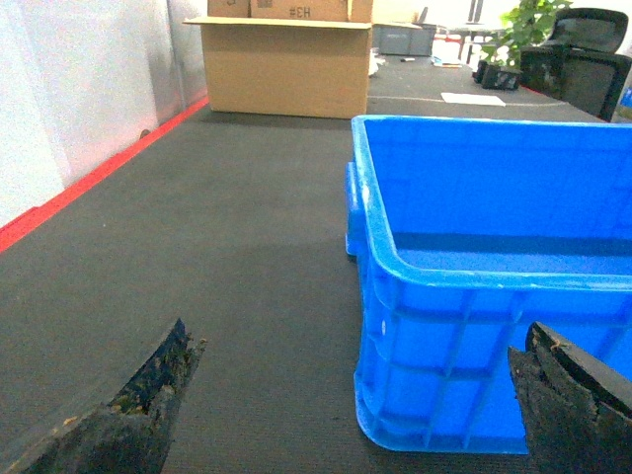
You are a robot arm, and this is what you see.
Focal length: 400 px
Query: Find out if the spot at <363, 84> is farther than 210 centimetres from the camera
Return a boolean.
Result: false
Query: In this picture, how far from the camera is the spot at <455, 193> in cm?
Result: 52.4 centimetres
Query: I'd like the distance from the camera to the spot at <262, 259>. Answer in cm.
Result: 51.7 centimetres
